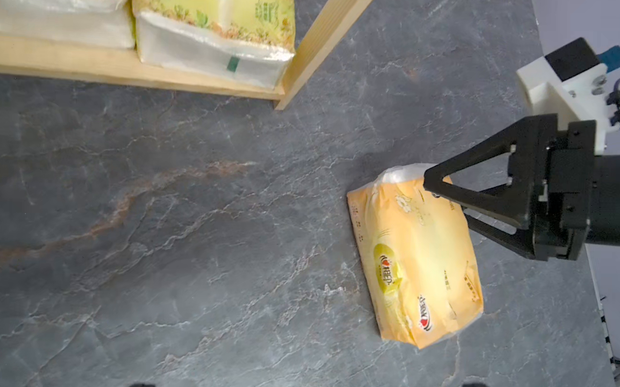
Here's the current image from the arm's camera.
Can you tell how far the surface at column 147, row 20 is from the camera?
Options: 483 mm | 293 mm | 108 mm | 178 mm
178 mm
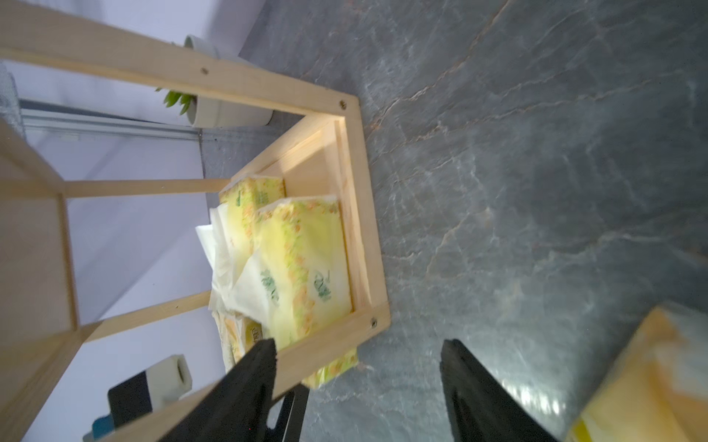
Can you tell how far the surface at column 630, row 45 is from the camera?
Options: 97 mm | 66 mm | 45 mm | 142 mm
97 mm
